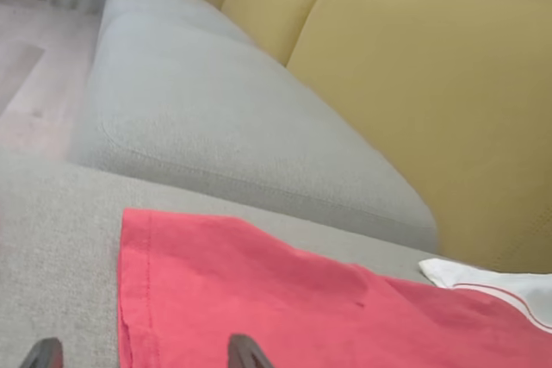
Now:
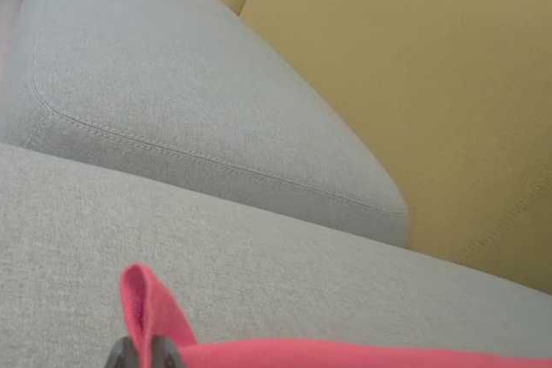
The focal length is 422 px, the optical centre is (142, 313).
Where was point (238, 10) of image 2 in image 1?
[285, 63]
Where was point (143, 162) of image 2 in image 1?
[188, 184]
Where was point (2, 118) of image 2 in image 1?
[76, 154]
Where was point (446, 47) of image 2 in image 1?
[469, 81]
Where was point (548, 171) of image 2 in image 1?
out of view
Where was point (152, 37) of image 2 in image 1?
[199, 87]
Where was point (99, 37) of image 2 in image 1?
[154, 89]
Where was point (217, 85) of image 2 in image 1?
[253, 123]
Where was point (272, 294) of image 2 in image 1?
hidden
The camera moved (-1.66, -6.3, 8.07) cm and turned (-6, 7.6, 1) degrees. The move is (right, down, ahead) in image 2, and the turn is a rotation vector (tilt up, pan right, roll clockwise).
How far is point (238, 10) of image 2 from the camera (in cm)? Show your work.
In image 1: (285, 63)
Lens distortion: too large to triangulate
Depth ≈ 127.7 cm
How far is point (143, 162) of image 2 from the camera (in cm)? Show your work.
In image 1: (188, 184)
Lens distortion: small
Without the rotation = (188, 184) rotated by (6, -7.6, -1) degrees = (130, 134)
Disparity in y = 134 - 162 = -28 px
Pixels from centre = 134 - 313 = -179 px
Depth = (focal length * move down - pixels from centre * move ahead) / disparity = (422 * (-6.3) - (-179) * 8.07) / (-28) = (-2658.6 - (-1444.53)) / (-28) = -1214.07 / (-28) = 43.4 cm
